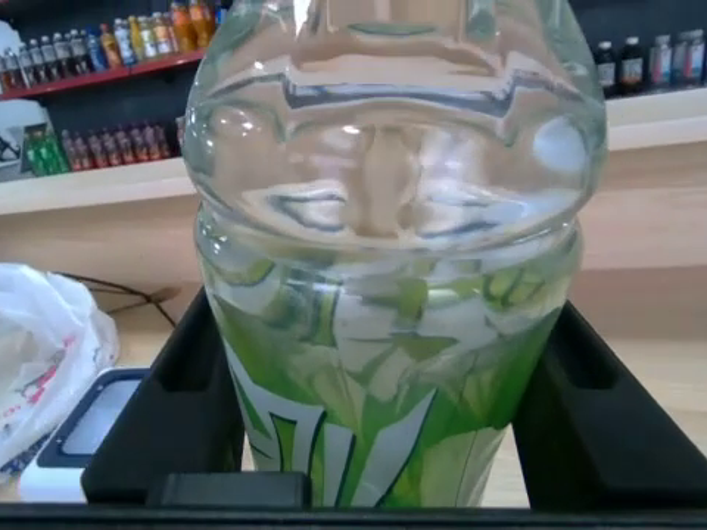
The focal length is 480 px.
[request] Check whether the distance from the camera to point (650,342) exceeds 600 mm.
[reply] No
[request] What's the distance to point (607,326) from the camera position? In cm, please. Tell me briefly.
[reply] The z-distance from the camera to point (607,326) is 42.2 cm.
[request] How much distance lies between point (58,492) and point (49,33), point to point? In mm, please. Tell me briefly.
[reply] In the real scene, point (58,492) and point (49,33) are separated by 2513 mm, point to point.
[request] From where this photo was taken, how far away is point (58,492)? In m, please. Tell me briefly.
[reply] Measured from the camera, point (58,492) is 0.295 m away.
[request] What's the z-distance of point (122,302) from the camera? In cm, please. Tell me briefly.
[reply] Point (122,302) has a depth from the camera of 64.7 cm.
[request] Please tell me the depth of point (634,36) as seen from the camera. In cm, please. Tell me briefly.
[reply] Point (634,36) is at a depth of 177.7 cm.
